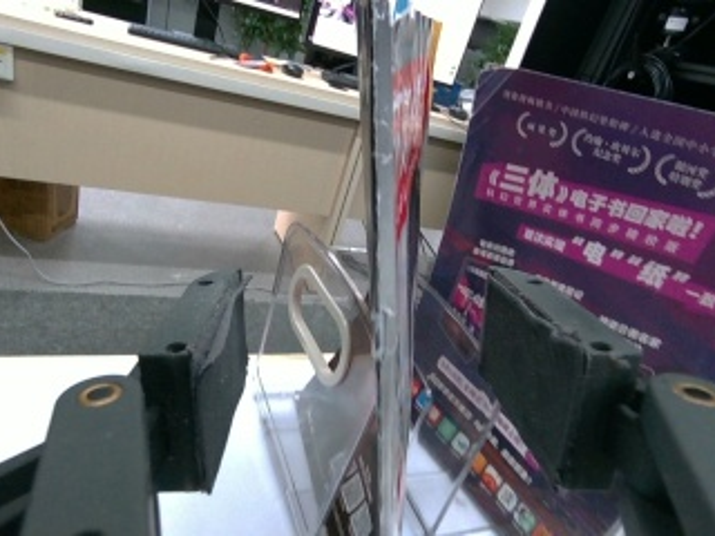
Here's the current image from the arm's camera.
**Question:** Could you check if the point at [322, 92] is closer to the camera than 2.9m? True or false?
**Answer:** True

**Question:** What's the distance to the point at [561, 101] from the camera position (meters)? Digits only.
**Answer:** 0.27

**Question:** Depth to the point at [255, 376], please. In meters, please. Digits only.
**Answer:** 0.38

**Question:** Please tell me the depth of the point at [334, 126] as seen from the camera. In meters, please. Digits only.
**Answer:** 1.53

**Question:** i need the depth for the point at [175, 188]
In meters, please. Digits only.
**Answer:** 1.44

